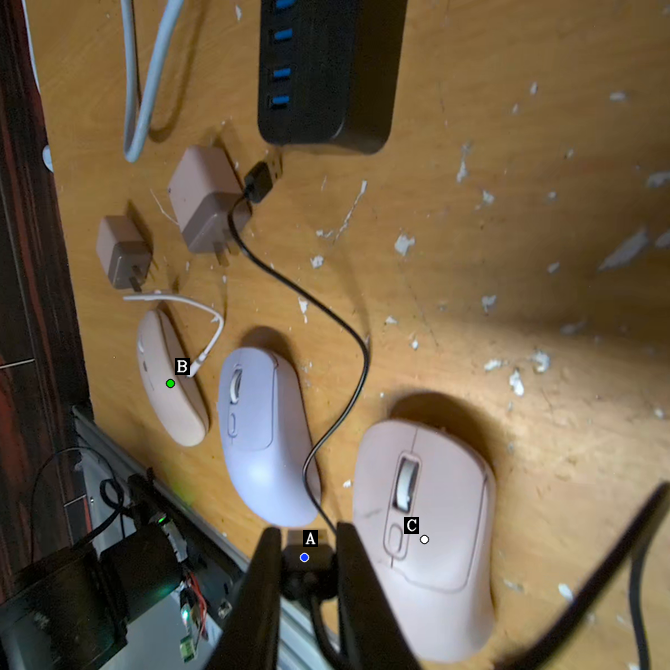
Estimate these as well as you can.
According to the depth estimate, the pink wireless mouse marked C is 143 millimetres from the camera.
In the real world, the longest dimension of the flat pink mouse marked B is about 106 millimetres.
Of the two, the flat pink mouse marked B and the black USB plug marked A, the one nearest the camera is the black USB plug.
